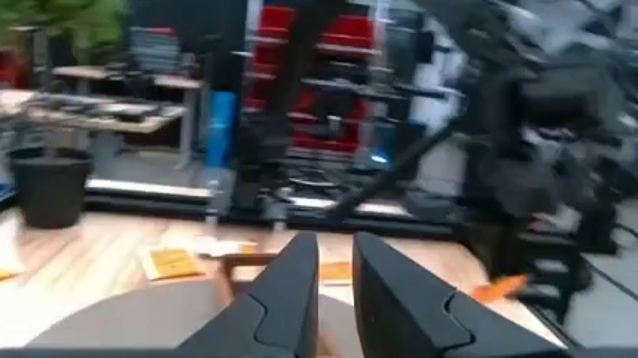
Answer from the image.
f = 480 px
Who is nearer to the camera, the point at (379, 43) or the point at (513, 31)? point at (513, 31)
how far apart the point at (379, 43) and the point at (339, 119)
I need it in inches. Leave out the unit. 27.7
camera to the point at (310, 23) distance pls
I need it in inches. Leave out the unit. 25.0
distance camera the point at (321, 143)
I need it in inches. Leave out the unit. 149.9
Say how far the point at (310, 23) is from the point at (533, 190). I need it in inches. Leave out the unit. 14.2
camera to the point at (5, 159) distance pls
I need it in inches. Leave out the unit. 24.7
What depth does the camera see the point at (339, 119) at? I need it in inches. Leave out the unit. 149.7
